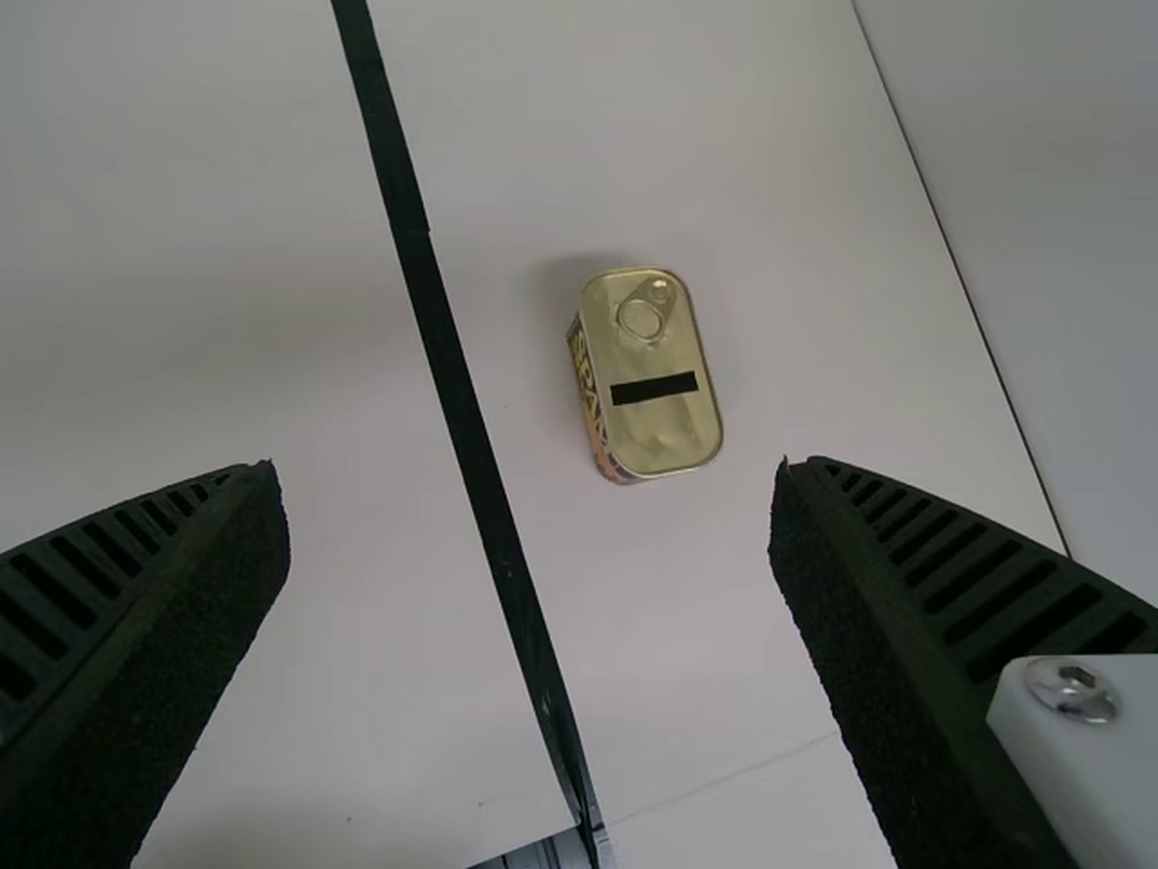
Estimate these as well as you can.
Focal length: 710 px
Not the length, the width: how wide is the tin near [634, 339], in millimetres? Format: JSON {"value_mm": 62}
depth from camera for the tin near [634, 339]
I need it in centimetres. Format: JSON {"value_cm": 33.7}
